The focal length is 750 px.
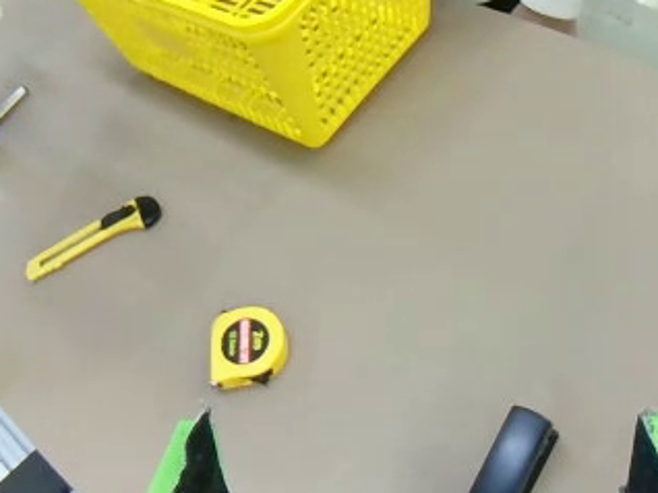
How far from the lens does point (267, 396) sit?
562 millimetres

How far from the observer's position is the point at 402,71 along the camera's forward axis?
2.302ft

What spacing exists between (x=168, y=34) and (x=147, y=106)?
0.530 ft

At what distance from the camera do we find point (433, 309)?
22.22 inches

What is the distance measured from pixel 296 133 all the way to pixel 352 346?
0.642 ft

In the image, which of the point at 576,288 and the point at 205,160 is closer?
the point at 576,288

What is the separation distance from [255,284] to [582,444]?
0.949 ft

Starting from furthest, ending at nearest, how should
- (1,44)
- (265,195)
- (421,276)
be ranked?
(1,44) → (265,195) → (421,276)

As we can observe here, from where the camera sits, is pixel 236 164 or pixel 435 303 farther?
pixel 236 164

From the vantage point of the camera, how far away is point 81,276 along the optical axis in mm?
671

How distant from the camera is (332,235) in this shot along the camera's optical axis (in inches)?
24.60

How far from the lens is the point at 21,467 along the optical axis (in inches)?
28.78

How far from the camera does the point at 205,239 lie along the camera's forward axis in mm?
656

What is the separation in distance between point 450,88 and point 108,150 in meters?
0.352

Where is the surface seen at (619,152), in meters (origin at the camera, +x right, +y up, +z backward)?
(0.244, 0.078, -0.594)

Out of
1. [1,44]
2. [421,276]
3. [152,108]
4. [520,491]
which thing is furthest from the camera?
[1,44]

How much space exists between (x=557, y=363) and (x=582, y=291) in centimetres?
6.2

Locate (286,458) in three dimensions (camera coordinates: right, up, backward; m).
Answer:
(-0.033, -0.154, -0.531)

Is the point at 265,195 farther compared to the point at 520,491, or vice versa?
the point at 265,195

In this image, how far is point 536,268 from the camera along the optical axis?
0.559 meters

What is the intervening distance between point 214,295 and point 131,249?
0.343ft

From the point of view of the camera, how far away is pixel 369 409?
53.5cm

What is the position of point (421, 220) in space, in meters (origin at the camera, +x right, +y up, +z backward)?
(0.075, 0.021, -0.609)
